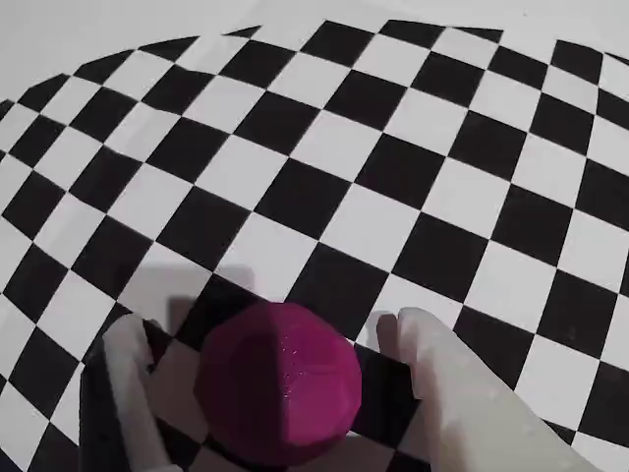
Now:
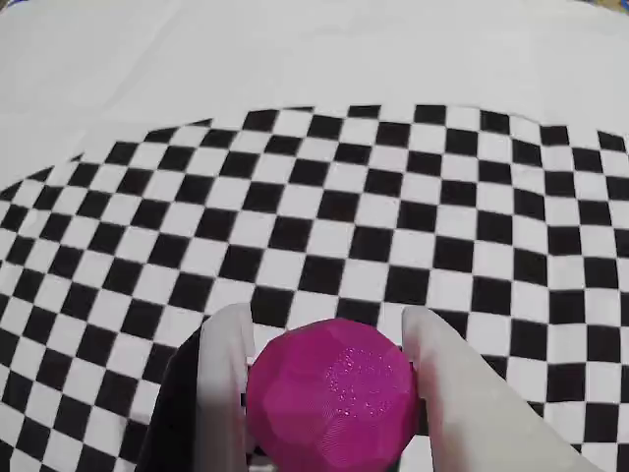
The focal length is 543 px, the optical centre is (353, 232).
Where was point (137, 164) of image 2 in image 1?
[371, 68]
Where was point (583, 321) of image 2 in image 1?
out of view
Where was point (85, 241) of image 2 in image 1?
[250, 191]
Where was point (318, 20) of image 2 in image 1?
out of view
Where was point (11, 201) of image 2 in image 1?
[103, 82]
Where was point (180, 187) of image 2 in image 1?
[461, 132]
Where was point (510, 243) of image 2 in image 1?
out of view
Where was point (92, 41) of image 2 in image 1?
out of view
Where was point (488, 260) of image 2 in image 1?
out of view
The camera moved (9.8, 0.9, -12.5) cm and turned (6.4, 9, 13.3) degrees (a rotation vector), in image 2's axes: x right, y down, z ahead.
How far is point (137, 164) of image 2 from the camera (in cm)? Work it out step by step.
Same point in image 1: (371, 68)
Lens distortion: too large to triangulate
Depth by eye ~ 29.7 cm
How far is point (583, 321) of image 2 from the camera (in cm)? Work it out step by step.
Same point in image 1: out of view, so can't triangulate
Depth by eye ~ 23.4 cm
